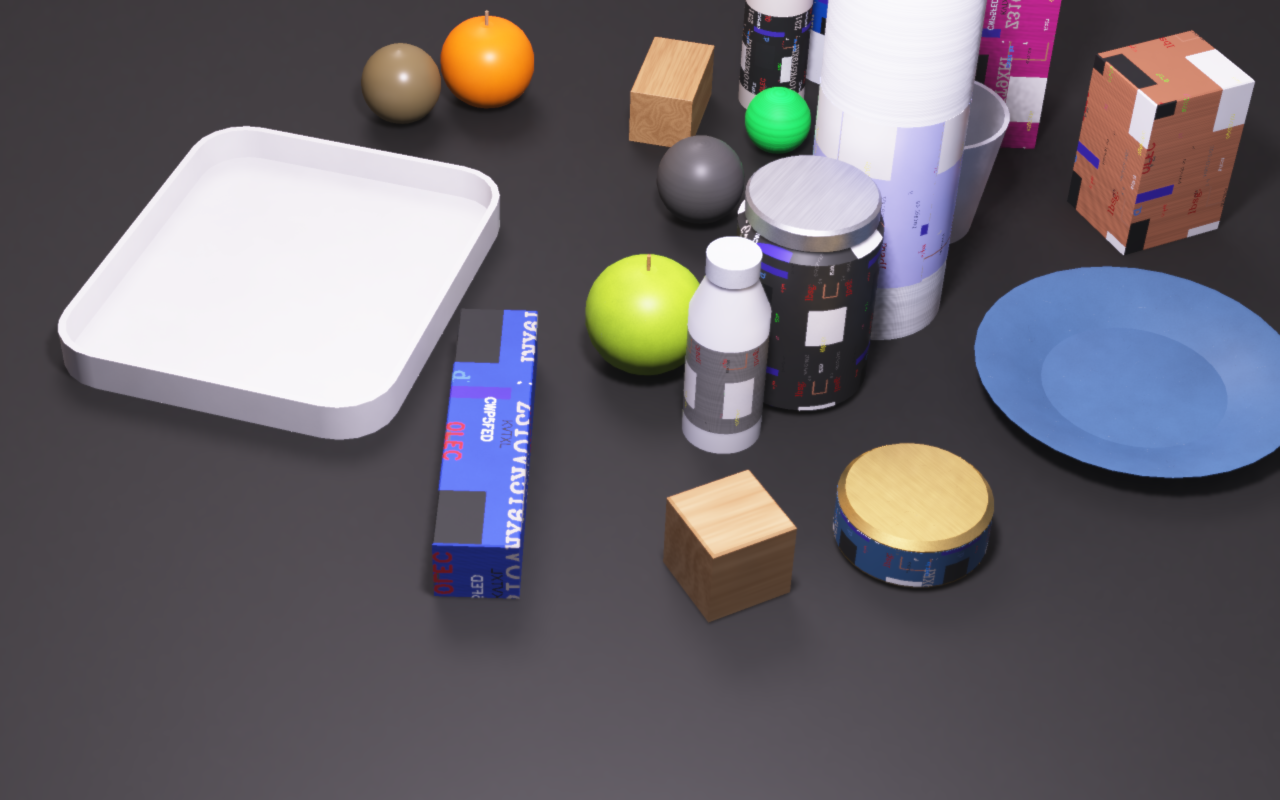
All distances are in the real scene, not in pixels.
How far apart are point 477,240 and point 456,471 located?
23.0cm

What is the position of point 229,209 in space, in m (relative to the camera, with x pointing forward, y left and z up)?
(1.404, 0.265, 0.123)

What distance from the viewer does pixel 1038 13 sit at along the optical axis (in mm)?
1421

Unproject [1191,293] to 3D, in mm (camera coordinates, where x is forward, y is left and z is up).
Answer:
(1346, -341, 66)

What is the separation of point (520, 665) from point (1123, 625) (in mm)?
320

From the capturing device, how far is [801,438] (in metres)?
1.26

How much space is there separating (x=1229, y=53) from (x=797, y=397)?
53.9cm

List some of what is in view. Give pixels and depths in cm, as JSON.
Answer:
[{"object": "bottle", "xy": [726, 350], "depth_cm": 119.6}, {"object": "jar", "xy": [815, 275], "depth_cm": 120.3}]

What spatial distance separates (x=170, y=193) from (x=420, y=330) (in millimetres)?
220

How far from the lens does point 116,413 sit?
1256 mm

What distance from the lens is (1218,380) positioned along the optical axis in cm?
130.4

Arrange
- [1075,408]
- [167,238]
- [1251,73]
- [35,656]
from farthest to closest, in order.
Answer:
[1251,73], [167,238], [1075,408], [35,656]

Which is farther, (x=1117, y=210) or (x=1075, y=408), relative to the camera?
(x=1117, y=210)

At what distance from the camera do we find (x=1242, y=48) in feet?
5.25

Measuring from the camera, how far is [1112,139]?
1378mm

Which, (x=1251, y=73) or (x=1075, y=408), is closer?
(x=1075, y=408)

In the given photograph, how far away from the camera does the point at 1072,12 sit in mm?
1631

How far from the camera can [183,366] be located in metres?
1.28
